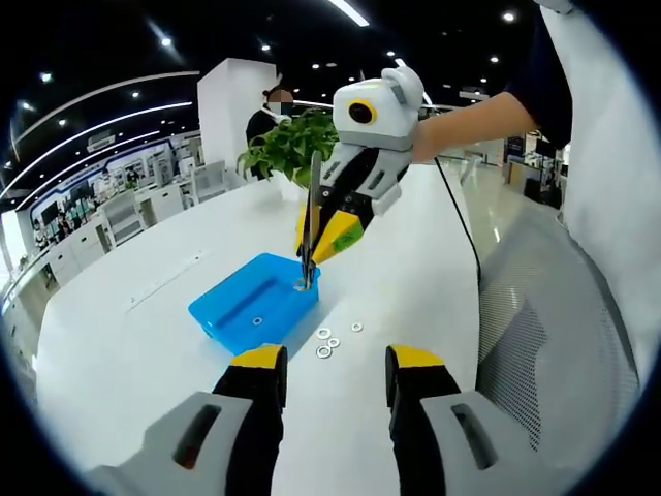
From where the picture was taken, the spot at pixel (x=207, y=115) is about 264.2 cm away.
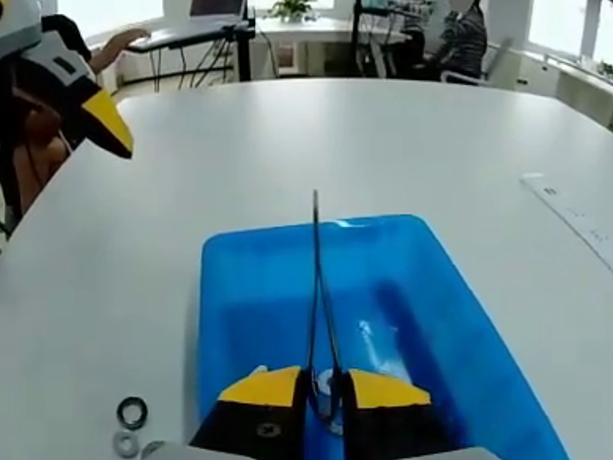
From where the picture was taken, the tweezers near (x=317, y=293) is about 19.9 cm away.
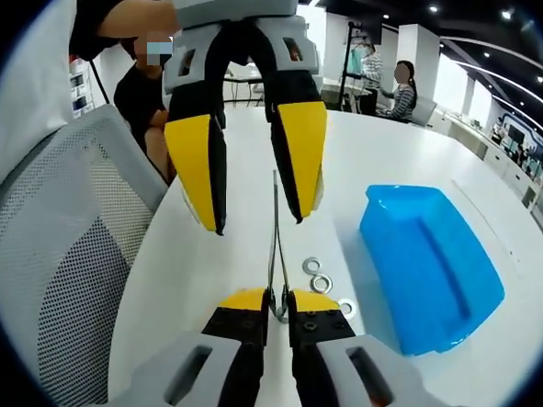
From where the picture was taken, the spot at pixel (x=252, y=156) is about 32.7 cm away.
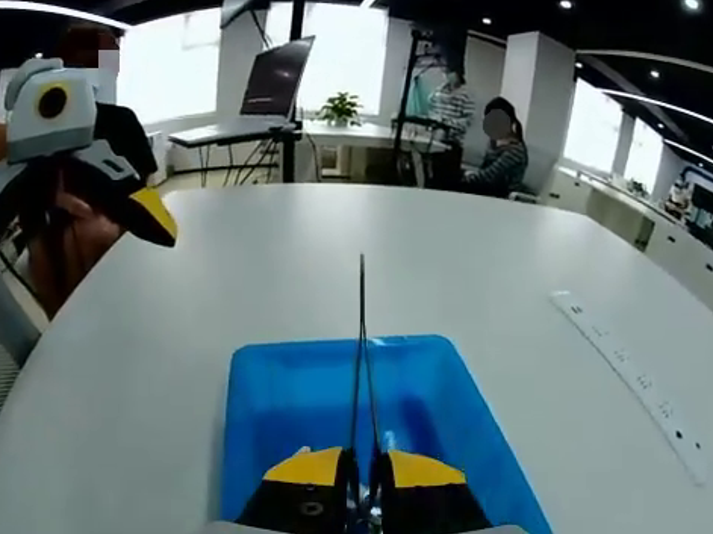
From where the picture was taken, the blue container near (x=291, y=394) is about 17.0 cm away.
